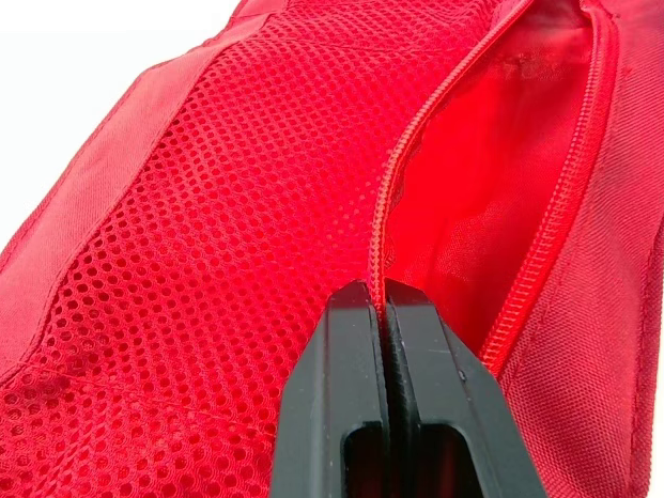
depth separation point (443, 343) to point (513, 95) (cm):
7.2
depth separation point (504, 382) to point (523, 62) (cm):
5.4
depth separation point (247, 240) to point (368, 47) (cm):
3.1
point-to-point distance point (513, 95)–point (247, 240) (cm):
10.0
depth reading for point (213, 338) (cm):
11.2
